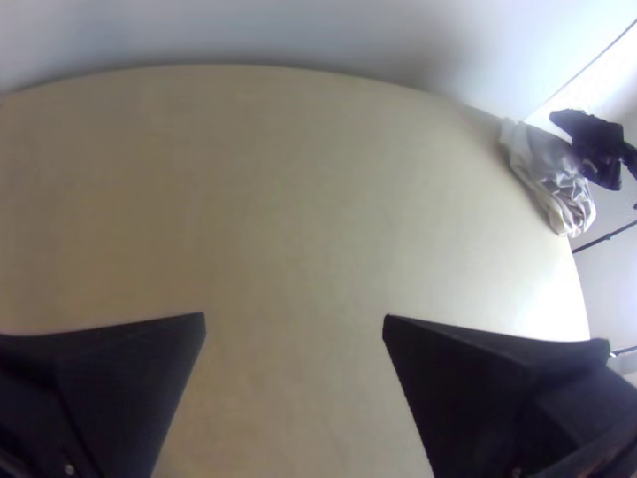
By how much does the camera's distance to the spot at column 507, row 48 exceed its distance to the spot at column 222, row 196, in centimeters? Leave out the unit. 25.9
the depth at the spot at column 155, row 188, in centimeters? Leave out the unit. 28.9
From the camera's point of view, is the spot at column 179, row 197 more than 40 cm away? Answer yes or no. No.
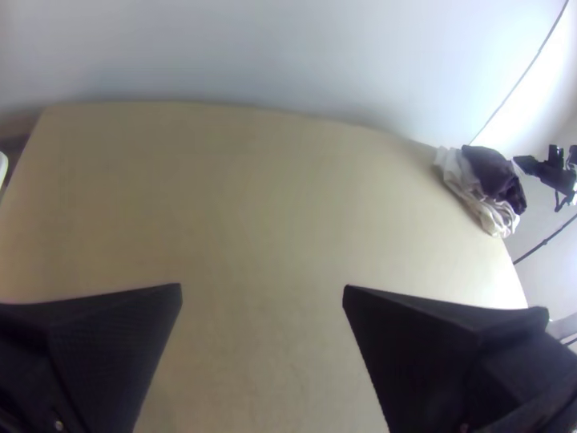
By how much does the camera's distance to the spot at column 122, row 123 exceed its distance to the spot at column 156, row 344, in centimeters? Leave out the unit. 34.2
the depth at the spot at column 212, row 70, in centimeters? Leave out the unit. 56.2
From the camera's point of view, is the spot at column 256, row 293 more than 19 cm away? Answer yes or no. Yes.
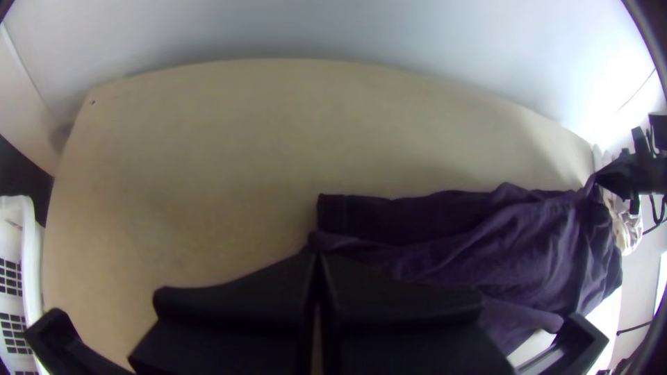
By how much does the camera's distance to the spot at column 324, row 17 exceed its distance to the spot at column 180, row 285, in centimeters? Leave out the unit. 11.9
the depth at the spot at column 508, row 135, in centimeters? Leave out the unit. 22.7
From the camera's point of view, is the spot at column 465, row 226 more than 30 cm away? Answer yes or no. No.
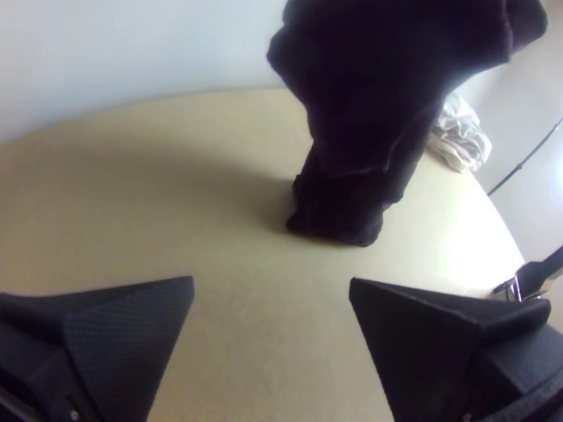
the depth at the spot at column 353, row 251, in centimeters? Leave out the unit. 40.4
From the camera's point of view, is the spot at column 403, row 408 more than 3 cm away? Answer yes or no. Yes.
